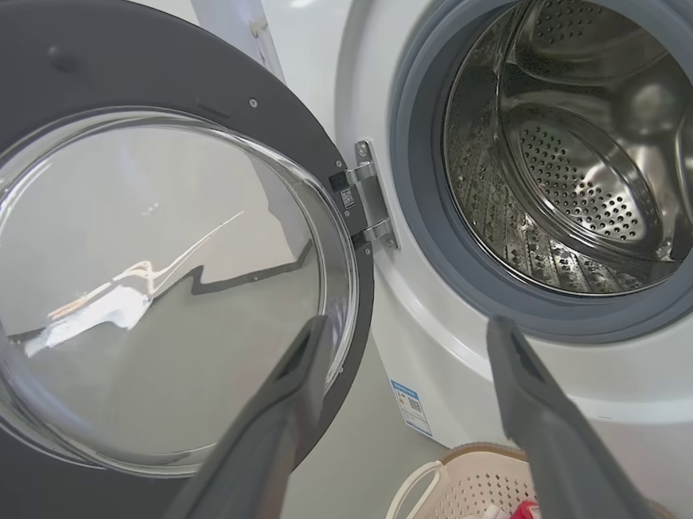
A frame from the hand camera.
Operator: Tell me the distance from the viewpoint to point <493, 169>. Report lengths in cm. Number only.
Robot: 61.7
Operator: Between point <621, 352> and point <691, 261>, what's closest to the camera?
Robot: point <691, 261>
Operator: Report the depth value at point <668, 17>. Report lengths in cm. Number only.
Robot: 19.1
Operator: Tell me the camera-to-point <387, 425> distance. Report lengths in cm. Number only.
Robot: 70.5
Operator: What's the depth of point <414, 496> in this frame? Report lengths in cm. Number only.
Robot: 41.6
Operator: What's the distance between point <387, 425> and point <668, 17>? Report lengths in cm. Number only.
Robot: 68.6
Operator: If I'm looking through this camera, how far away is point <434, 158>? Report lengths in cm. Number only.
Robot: 43.3
